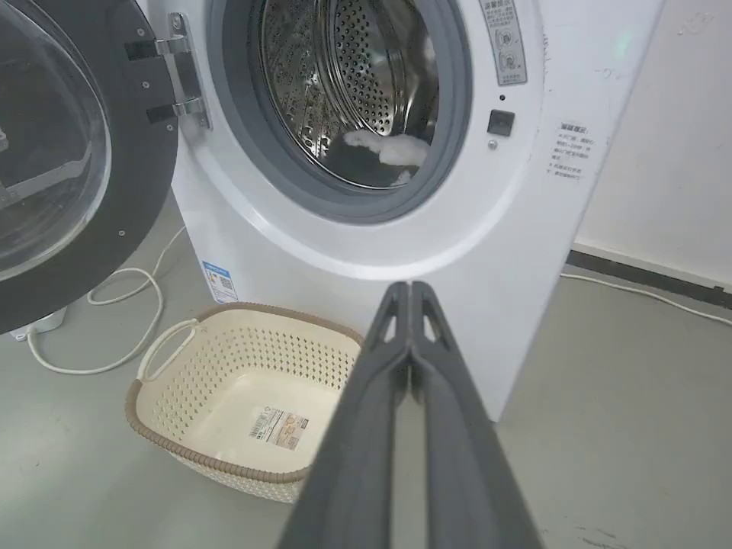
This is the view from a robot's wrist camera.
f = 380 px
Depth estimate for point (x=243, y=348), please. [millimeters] 673
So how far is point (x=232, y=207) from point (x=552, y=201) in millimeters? 461
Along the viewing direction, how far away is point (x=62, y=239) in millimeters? 448
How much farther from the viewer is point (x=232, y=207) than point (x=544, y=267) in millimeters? 212
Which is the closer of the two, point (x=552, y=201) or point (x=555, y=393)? point (x=552, y=201)
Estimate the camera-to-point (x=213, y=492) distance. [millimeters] 552
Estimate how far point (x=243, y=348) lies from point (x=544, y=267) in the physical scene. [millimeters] 513
